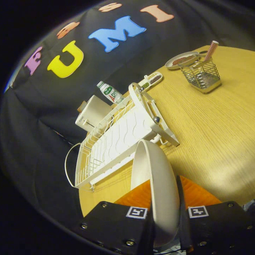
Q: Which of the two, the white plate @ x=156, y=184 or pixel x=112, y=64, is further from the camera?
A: pixel x=112, y=64
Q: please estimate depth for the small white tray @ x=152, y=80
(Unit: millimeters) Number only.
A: 545
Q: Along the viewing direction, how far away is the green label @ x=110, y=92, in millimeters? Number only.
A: 539
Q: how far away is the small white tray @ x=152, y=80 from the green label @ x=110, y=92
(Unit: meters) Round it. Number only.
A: 0.22
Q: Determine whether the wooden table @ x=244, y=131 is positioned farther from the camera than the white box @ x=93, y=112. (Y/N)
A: N.
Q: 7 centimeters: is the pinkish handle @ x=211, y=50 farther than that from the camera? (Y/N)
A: Y.
